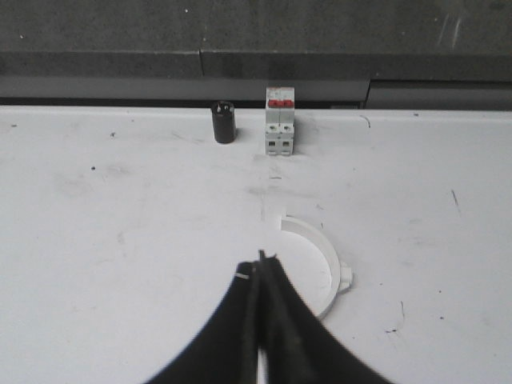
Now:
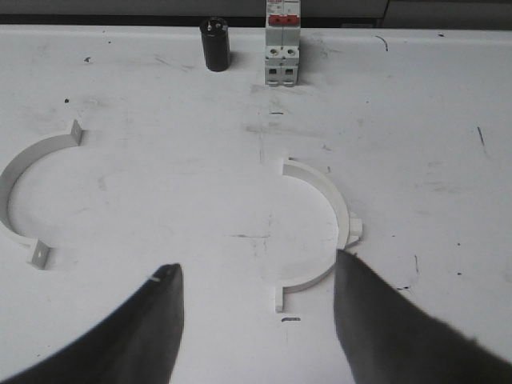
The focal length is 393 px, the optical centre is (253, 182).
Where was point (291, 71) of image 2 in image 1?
[287, 143]
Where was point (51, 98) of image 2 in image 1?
[80, 166]
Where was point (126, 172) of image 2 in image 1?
[143, 228]
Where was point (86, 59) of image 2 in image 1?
[112, 134]
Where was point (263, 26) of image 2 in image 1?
[264, 107]
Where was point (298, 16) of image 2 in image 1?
[292, 100]
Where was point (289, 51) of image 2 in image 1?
[285, 127]
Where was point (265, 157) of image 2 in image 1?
[265, 215]
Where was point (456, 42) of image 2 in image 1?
[429, 121]
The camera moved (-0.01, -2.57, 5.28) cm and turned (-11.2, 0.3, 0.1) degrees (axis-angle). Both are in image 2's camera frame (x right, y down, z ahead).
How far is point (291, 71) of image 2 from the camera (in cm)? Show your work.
Match in image 1: (287, 143)
Lens distortion: small
With the camera's turn undone = (287, 143) rotated by (11.2, -0.3, -0.1) degrees = (286, 63)
Parallax in y = 63 - 71 = -8 px, too small to triangulate
Depth ≈ 42.5 cm
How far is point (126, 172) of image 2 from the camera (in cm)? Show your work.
Match in image 1: (143, 228)
Lens distortion: small
With the camera's turn undone = (143, 228) rotated by (11.2, -0.3, -0.1) degrees = (141, 151)
Parallax in y = 151 - 172 = -21 px
Pixels from centre = 151 - 182 = -31 px
Depth = (focal length * move down - pixels from centre * move ahead) / parallax = (393 * (-2.57) - (-31) * 5.28) / (-21) = (-1010.01 - (-163.68)) / (-21) = -846.33 / (-21) = 40.3 cm
